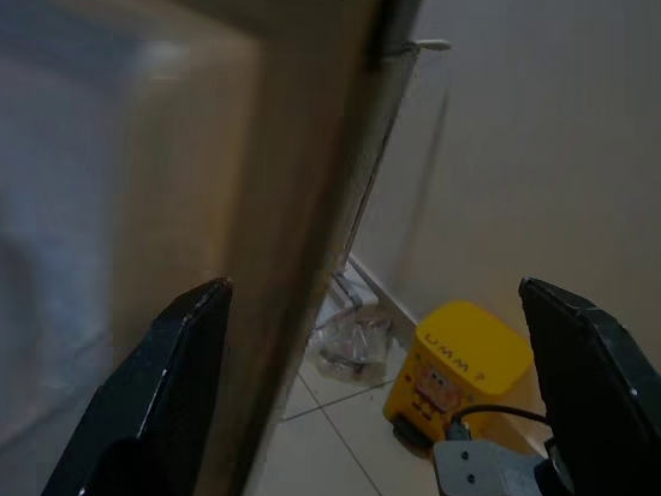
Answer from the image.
Operator: Does the camera see pixel (x=63, y=465) at a greater distance than pixel (x=394, y=458)?
Robot: no
Operator: Has the yellow box located at (x=459, y=365) got more than 220 centimeters of space between it and the camera?
Robot: no
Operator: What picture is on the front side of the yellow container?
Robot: It has a cartoon character with a squarish body, big eyes and thin limbs.
Operator: Is pixel (x=358, y=304) further back in the scene than pixel (x=198, y=353)?
Robot: yes
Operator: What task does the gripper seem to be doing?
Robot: It seems to be moving up to a door or panel, perhaps to open or close it, but the photo alone doesn't make that certain.
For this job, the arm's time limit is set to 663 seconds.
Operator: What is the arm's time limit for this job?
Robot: 663 seconds.
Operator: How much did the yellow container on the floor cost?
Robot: The photo can't show what the container cost, so I can't tell.
